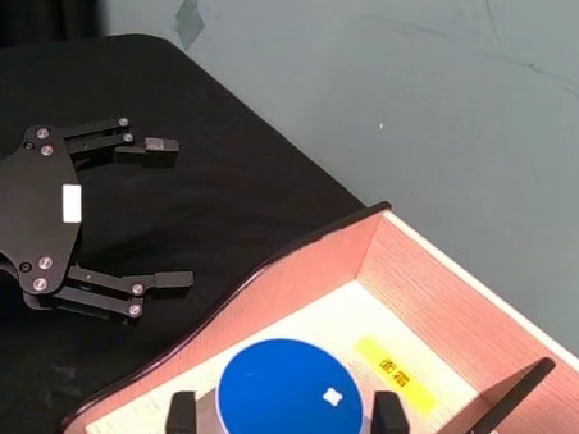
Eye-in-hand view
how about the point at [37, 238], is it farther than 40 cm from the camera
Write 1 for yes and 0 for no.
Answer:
0
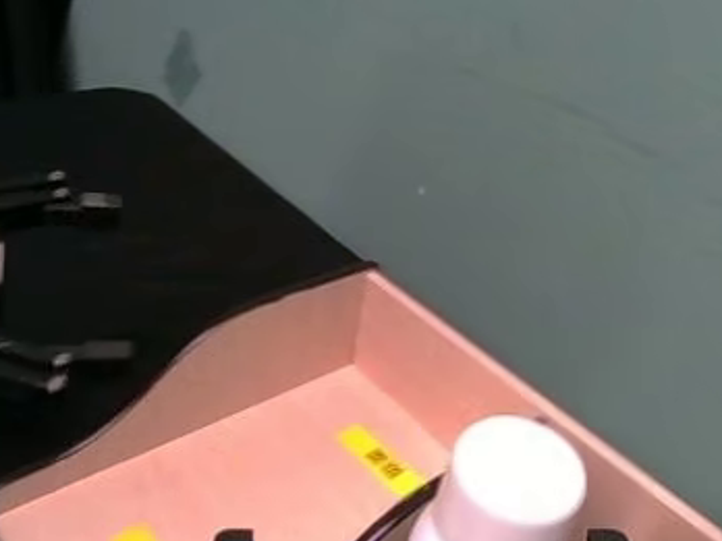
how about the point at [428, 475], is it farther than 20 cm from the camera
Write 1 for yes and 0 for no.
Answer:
1
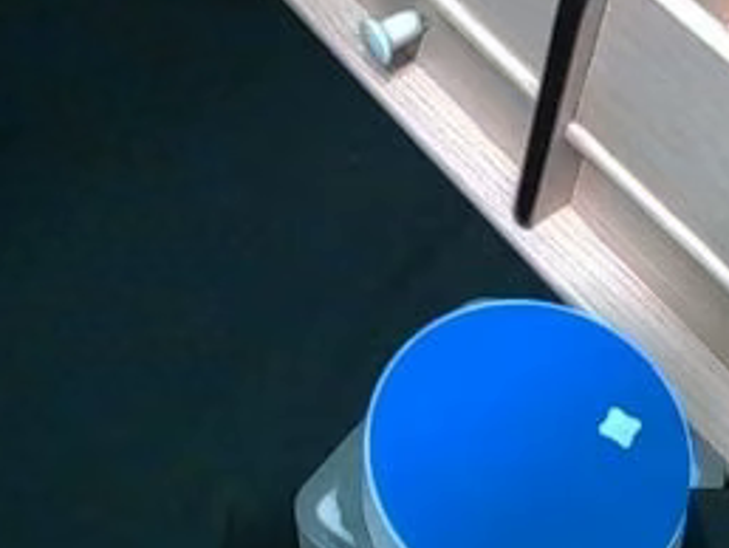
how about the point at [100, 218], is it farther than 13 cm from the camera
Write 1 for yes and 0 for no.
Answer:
1
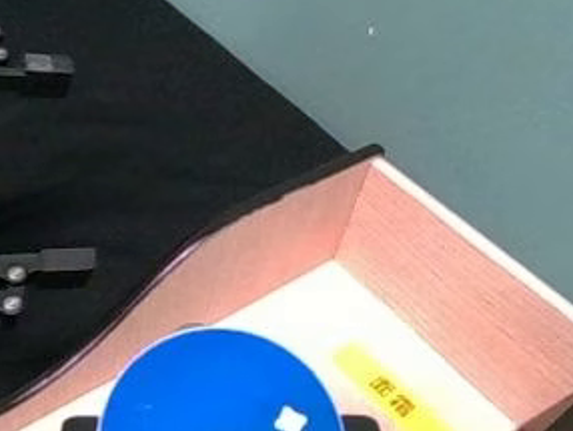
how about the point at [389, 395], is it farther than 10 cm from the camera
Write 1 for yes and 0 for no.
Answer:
1
